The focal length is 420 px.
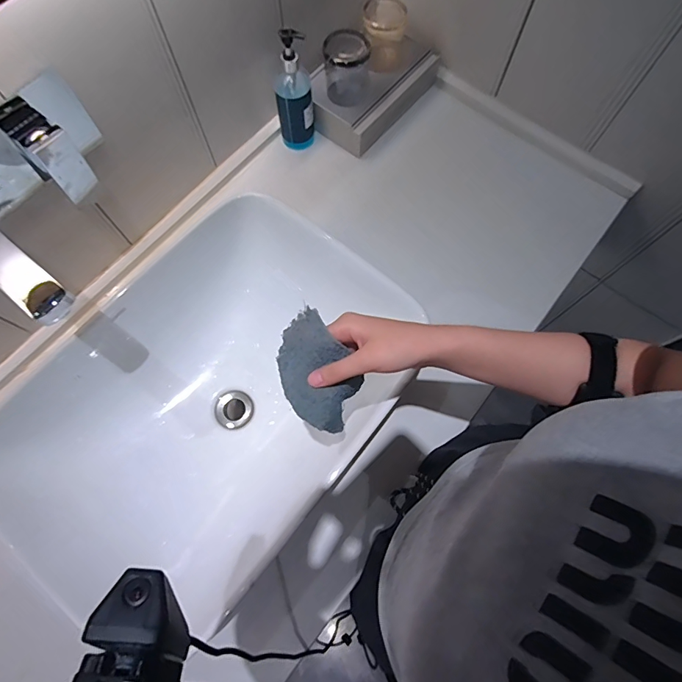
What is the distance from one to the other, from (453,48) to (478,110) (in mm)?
121

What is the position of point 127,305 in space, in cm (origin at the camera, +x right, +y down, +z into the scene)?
(-31.9, -5.3, 63.3)

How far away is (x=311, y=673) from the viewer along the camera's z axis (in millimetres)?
1172

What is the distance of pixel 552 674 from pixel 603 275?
103.8cm

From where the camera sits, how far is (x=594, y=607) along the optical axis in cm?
17.2

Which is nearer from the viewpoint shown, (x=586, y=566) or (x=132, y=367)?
(x=586, y=566)

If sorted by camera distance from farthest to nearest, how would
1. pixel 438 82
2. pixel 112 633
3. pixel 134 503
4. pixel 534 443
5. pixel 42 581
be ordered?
pixel 438 82 > pixel 134 503 > pixel 42 581 > pixel 534 443 > pixel 112 633

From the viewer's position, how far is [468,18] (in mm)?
758

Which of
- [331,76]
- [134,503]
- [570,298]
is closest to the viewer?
[134,503]

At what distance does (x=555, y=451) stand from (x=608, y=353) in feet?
0.598

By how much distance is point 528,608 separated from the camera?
0.186m

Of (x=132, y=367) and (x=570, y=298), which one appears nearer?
(x=132, y=367)

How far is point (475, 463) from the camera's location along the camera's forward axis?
15.80 inches

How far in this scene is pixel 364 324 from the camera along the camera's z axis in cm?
37.6

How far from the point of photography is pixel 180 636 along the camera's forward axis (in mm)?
220

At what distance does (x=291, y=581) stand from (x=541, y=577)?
1.506 feet

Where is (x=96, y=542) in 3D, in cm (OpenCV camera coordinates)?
(-29.3, 24.2, 50.9)

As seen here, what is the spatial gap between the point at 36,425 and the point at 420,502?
485 mm

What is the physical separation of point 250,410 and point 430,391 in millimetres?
282

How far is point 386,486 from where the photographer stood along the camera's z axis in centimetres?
61.5

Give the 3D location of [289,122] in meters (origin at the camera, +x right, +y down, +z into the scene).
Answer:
(-0.092, -0.389, 0.755)

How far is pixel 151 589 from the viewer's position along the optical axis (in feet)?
0.611

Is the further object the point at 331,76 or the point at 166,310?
the point at 331,76
